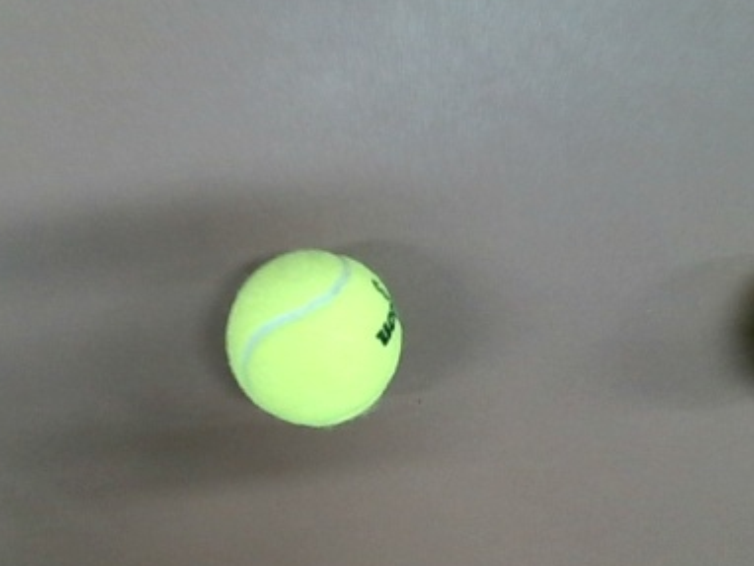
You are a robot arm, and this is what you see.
How wide is the tennis ball at <312, 322>, so I know how far to open the claw, in meters?
Answer: Approx. 0.061 metres.
Checking: how far is the tennis ball at <312, 322> from my camera right now, in meters?
Answer: Approx. 0.260 metres.
